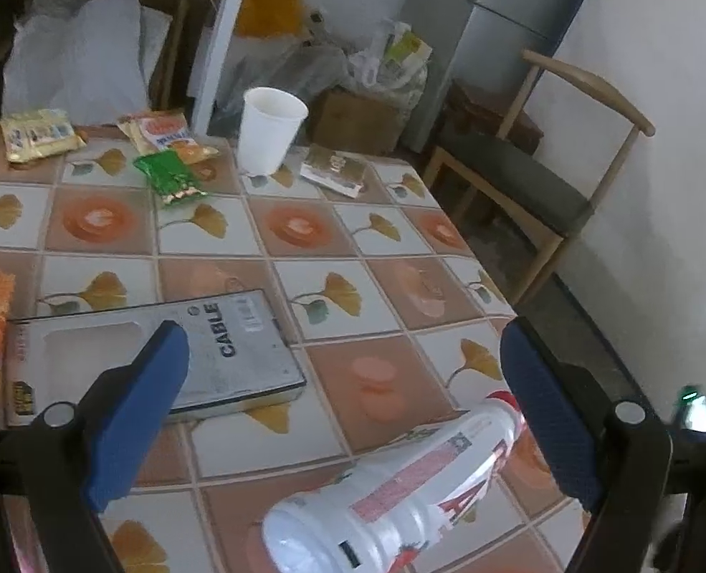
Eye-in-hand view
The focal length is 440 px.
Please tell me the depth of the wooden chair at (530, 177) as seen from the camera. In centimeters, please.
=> 104.7 centimeters
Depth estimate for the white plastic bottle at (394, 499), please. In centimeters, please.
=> 19.2 centimeters
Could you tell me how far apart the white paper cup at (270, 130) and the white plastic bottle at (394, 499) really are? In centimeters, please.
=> 37.9 centimeters
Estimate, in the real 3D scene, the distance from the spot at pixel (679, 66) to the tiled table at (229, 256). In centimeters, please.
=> 155.6 centimeters
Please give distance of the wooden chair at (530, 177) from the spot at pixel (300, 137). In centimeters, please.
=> 68.4 centimeters
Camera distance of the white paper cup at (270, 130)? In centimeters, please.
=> 44.0 centimeters
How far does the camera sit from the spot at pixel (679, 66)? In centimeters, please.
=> 104.8 centimeters
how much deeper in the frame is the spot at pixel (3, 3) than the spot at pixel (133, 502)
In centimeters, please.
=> 58.4 centimeters
